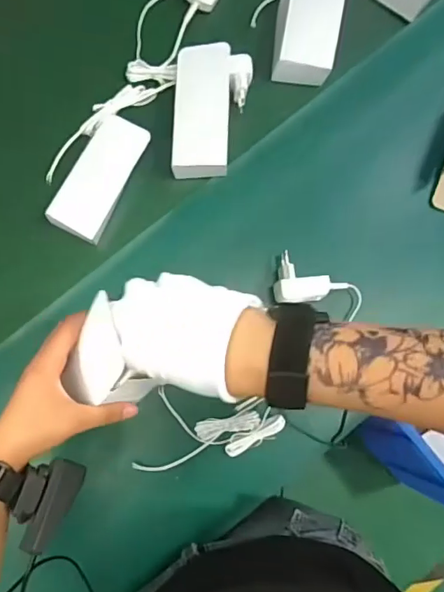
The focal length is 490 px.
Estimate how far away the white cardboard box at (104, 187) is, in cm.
59.3
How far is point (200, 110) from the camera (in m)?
0.573
